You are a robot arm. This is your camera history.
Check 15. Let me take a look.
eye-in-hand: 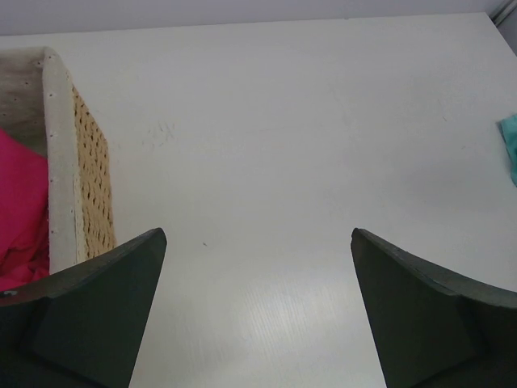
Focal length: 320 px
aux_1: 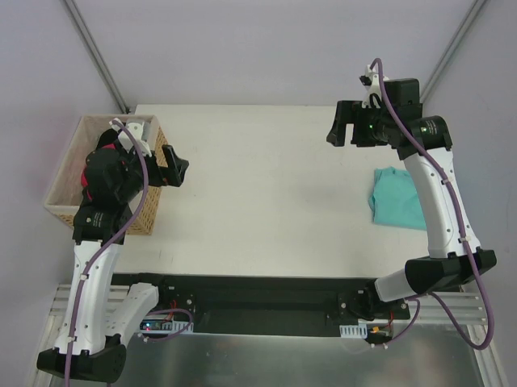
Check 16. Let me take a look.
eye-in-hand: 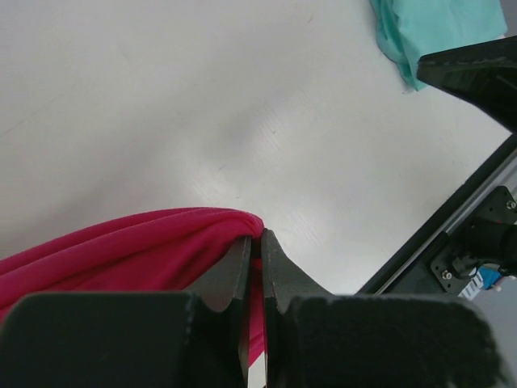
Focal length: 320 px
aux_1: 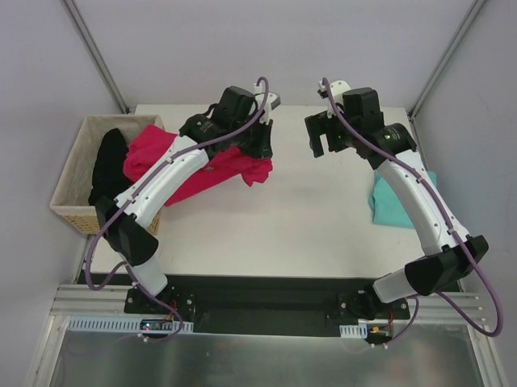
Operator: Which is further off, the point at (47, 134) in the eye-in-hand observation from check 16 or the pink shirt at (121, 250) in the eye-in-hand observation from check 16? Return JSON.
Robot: {"estimate": "point at (47, 134) in the eye-in-hand observation from check 16"}
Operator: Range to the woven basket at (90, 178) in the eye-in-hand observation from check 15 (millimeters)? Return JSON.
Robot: {"estimate_mm": 370}
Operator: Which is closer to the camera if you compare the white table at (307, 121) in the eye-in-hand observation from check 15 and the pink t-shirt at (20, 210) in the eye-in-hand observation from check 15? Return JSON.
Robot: {"estimate": "pink t-shirt"}
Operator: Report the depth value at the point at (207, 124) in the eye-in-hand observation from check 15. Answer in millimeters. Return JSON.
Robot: {"estimate_mm": 531}
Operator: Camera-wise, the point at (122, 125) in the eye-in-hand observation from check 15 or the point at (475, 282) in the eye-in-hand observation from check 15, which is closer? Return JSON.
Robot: {"estimate": "point at (475, 282) in the eye-in-hand observation from check 15"}
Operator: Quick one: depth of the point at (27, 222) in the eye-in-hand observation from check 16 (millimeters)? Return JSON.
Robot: {"estimate_mm": 346}
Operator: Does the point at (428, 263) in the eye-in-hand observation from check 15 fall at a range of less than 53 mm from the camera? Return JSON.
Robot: {"estimate": false}
